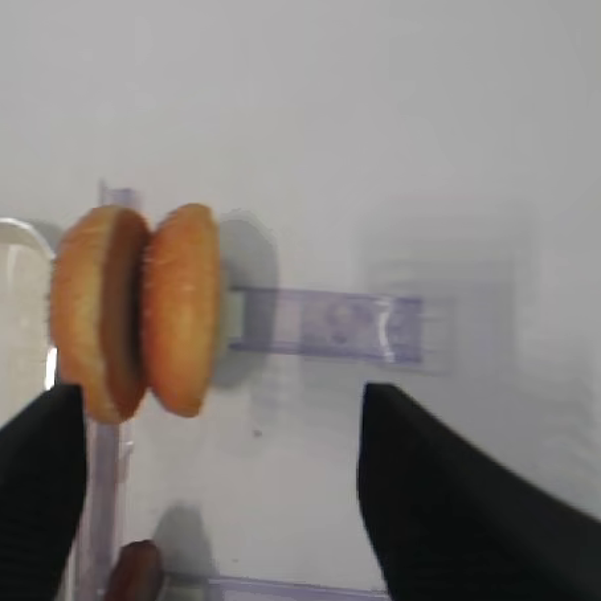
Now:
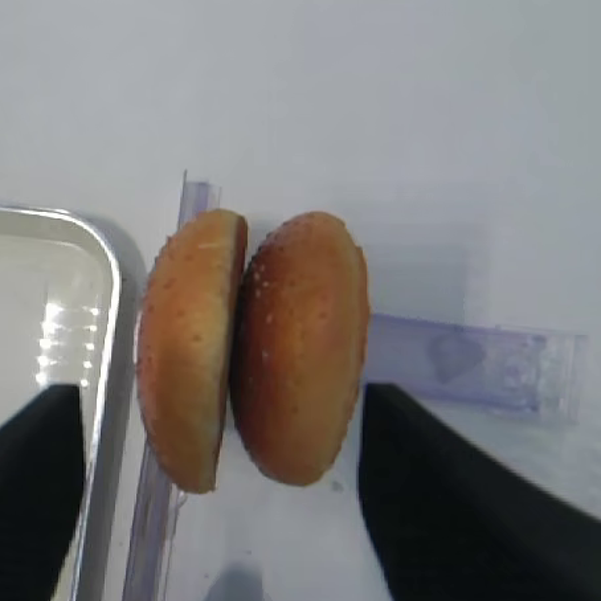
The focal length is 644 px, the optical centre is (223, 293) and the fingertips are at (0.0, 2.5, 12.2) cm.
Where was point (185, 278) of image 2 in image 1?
[71, 254]
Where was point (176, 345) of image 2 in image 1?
[64, 303]
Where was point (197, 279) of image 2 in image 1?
[79, 255]
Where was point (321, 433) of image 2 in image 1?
[191, 369]
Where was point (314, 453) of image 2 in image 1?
[188, 384]
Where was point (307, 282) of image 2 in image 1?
[172, 255]
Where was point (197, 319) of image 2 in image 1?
[78, 283]
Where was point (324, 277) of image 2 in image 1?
[185, 250]
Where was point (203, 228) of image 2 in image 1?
[90, 217]
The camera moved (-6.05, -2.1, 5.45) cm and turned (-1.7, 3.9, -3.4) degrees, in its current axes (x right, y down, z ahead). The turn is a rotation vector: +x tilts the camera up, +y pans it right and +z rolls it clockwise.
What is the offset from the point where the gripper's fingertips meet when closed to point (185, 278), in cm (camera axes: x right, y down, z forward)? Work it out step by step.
In image 1: (71, 254)
Lens distortion: small
Without the rotation = (71, 254) rotated by (1.7, -3.9, 3.4) degrees = (27, 223)
Disparity in x = 27 − 185 = -158 px
Pixels from centre = 27 − 223 = -196 px
Depth = (focal length × move right − pixels from centre × move ahead) / disparity = (644 × (-6.05) − (-196) × 5.45) / (-158) = (-3896.2 − (-1068.2)) / (-158) = -2828 / (-158) = 17.9 cm
Right of the camera = (x − centre x) × depth / focal length = (185 − 223) × 17.9 / 644 = -1.1 cm
Down from the camera = (y − centre y) × depth / focal length = (278 − 293) × 17.9 / 644 = -0.4 cm
Offset = (right, down, depth) − fingertips = (-1.1, -0.4, 17.9) − (0.0, 2.5, 12.2) = (-1.1, -2.9, 5.7) cm
Would closing now pinch that exact spot? no
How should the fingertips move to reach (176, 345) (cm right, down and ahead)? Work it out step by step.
In image 1: (64, 303)
Lens distortion: small
Without the rotation = (64, 303) rotated by (1.7, -3.9, 3.4) degrees = (17, 273)
Disparity in x = 17 − 176 = -159 px
Pixels from centre = 17 − 223 = -206 px
Depth = (focal length × move right − pixels from centre × move ahead) / disparity = (644 × (-6.05) − (-206) × 5.45) / (-159) = (-3896.2 − (-1122.7)) / (-159) = -2773.5 / (-159) = 17.4 cm
Right of the camera = (x − centre x) × depth / focal length = (176 − 223) × 17.4 / 644 = -1.3 cm
Down from the camera = (y − centre y) × depth / focal length = (345 − 293) × 17.4 / 644 = 1.4 cm
Offset = (right, down, depth) − fingertips = (-1.3, 1.4, 17.4) − (0.0, 2.5, 12.2) = (-1.3, -1.1, 5.2) cm
Would closing now pinch that exact spot? no
